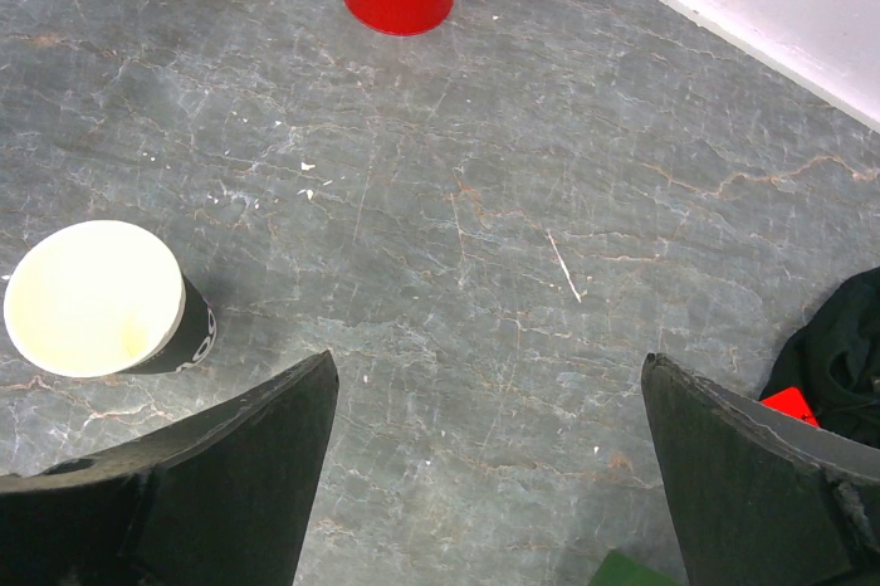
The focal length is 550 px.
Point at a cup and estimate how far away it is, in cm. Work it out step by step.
Position in the image: (110, 315)
Endpoints: (104, 220), (112, 373)
Size in the image = sqrt((112 - 104)^2 + (373 - 220)^2) = 153 px
True size ≈ 8.8 cm
Depth = focal length * true size / size in the image = 550 * 8.8 / 153 = 31.6 cm
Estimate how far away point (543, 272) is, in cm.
46.3
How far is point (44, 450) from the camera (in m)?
0.370
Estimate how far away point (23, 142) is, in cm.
41.7
